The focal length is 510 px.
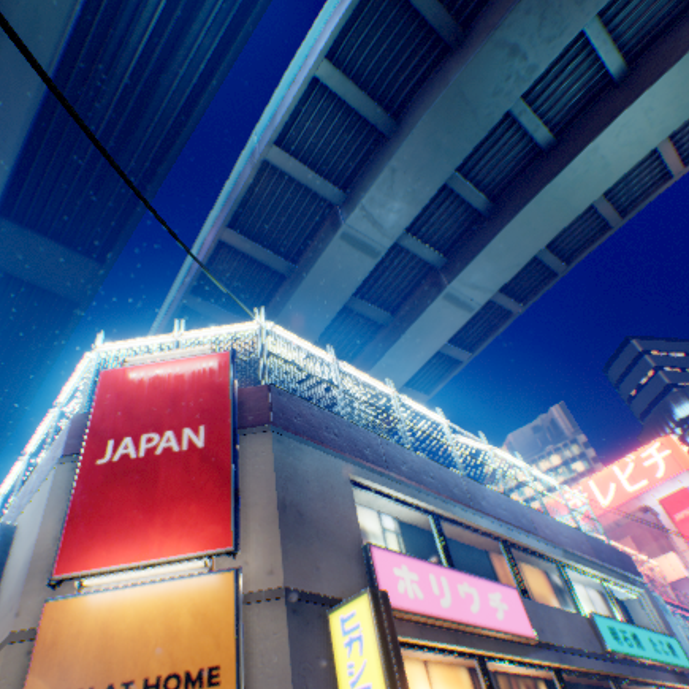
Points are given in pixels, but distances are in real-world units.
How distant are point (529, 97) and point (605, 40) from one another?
101 inches

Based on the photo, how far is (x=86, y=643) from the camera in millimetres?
5966

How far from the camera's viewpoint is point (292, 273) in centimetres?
2163

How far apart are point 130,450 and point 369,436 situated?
4939 mm

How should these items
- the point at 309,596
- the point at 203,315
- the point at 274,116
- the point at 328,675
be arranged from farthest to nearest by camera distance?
the point at 203,315, the point at 274,116, the point at 309,596, the point at 328,675

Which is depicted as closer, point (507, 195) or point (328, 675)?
point (328, 675)

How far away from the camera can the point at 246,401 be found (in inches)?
368

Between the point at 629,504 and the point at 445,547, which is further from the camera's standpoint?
the point at 629,504

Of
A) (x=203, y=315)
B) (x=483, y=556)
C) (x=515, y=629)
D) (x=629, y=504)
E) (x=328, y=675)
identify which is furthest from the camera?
(x=629, y=504)

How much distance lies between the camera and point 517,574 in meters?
11.7

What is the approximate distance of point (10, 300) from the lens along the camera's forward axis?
869 inches

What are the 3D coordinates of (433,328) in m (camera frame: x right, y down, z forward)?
(3.95, -0.54, 23.24)

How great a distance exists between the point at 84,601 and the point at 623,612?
16669 millimetres

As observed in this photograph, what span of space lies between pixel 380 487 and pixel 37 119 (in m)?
16.9

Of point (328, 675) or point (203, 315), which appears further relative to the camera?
point (203, 315)

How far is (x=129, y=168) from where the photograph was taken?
19578 millimetres

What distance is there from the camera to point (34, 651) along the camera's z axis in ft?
19.5

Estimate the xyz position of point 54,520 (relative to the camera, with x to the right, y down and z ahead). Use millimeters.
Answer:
(-4618, 2821, 7603)

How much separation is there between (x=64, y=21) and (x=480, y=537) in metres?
18.1

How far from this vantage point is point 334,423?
1031 cm

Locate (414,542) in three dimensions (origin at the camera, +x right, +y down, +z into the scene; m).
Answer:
(1.51, 4.35, 10.61)

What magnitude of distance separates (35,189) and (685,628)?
33.4m

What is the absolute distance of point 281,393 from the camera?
9.71 metres
